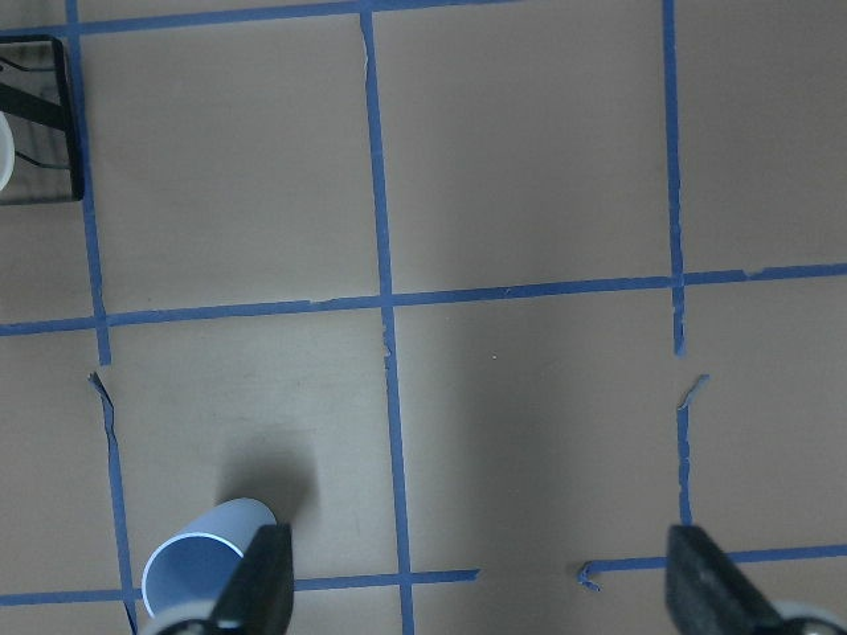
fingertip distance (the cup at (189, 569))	39cm.
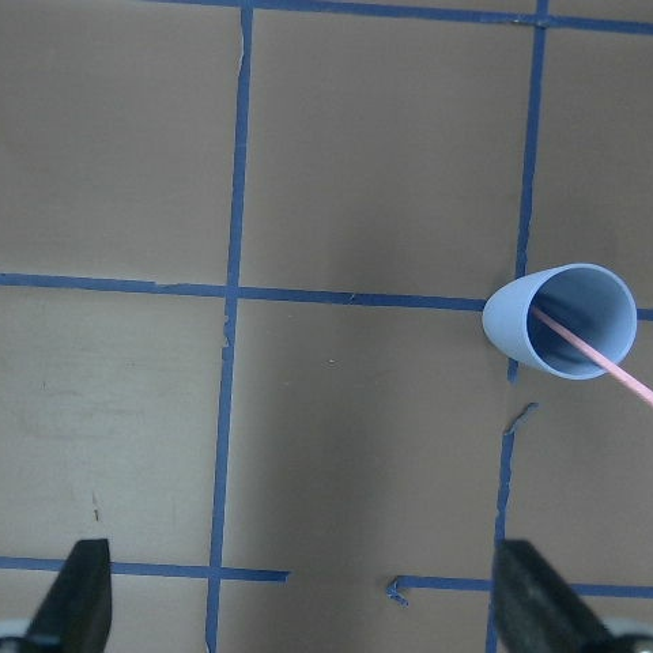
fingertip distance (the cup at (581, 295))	40cm.
